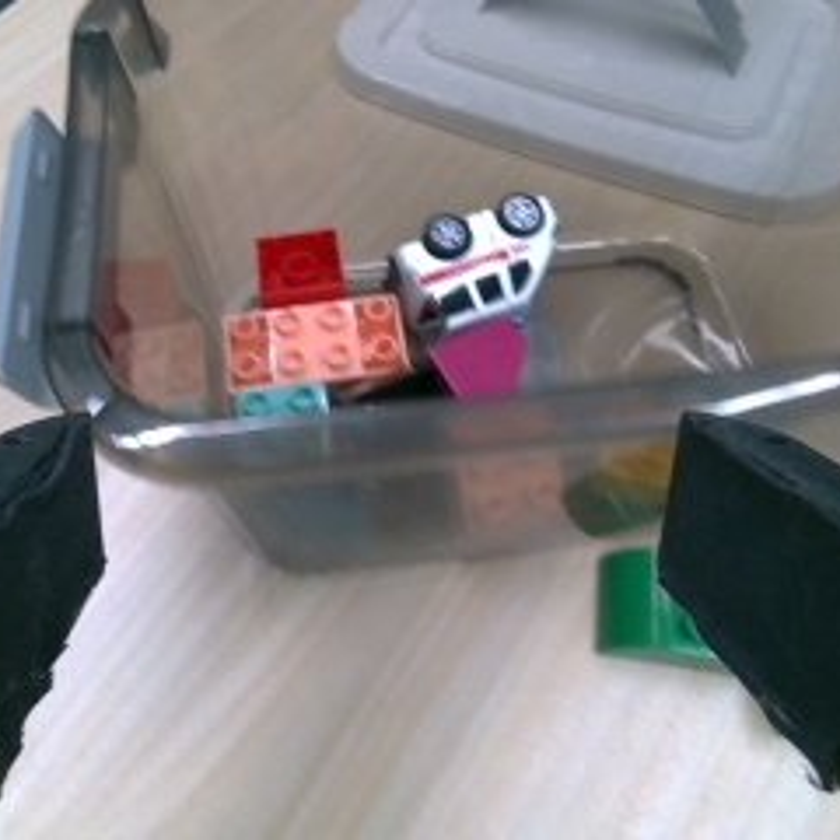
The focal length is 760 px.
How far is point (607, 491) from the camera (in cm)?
20.6
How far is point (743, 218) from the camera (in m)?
0.318
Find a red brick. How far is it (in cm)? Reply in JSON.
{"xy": [302, 267], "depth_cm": 29.0}
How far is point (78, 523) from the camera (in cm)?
9.0
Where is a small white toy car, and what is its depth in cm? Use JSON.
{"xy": [477, 260], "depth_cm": 26.4}
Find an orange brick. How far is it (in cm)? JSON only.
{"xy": [316, 341], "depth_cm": 27.3}
